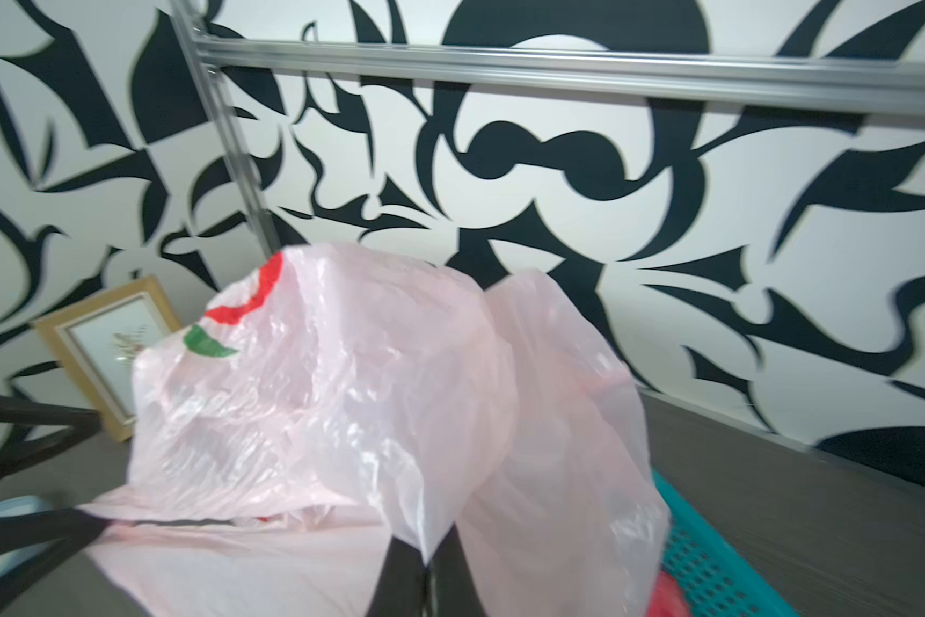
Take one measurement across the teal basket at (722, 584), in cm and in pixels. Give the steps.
Physical size ≈ 6.0 cm
Edges: (681, 588), (727, 543)
Size in pixels = √((727 − 681)² + (588 − 543)²) = 64 px
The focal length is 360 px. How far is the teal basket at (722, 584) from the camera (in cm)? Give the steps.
Distance = focal length × physical size / size in pixels = 360 × 6.0 / 64 = 33.8 cm
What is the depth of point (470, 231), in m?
0.60
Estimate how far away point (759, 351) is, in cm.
47.5
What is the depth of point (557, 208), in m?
0.51
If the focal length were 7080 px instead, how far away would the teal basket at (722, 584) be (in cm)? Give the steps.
Distance = focal length × physical size / size in pixels = 7080 × 6.0 / 64 = 663.8 cm
